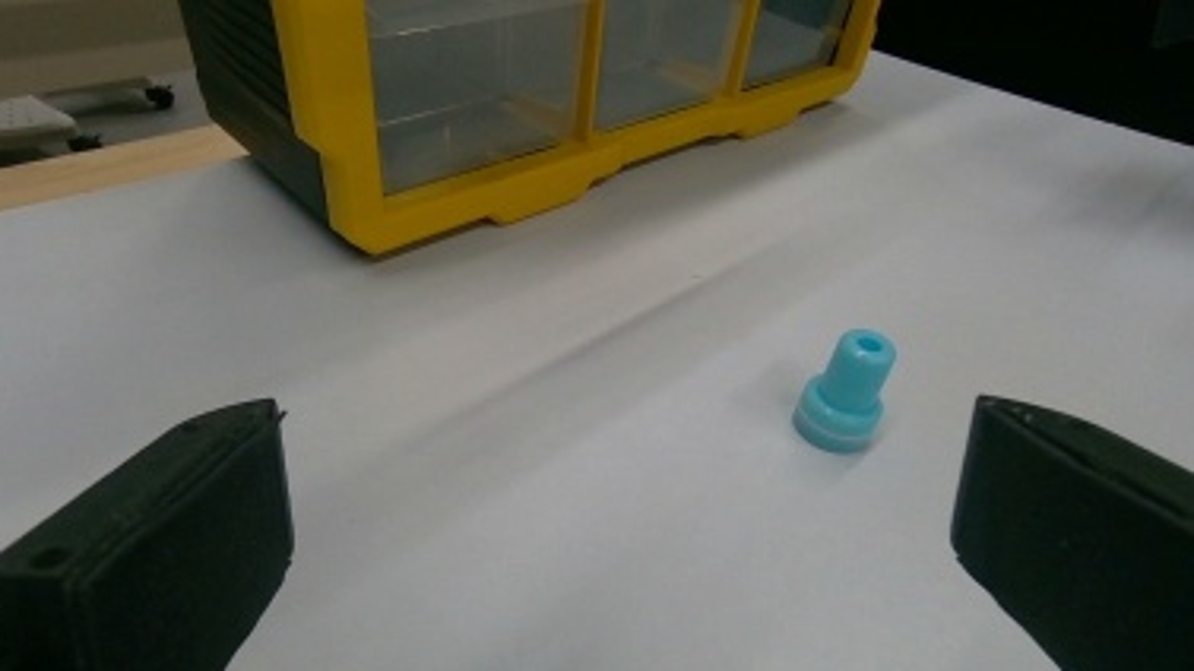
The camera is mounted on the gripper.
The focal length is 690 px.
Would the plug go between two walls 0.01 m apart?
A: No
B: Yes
A

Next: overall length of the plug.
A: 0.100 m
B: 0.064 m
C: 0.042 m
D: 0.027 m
C

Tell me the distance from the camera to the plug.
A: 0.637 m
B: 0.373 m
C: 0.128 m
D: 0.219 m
D

